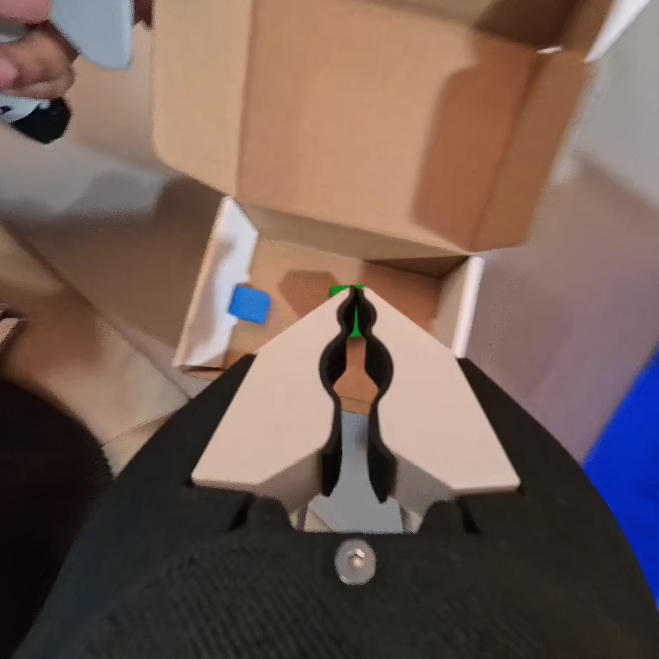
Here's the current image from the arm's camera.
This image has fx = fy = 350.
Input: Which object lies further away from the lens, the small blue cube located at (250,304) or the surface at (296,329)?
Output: The small blue cube located at (250,304)
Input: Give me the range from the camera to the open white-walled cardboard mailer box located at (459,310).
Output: Around 20.3 cm
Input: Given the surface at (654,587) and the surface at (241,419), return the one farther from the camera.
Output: The surface at (654,587)
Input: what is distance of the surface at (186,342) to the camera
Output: Around 20.2 cm
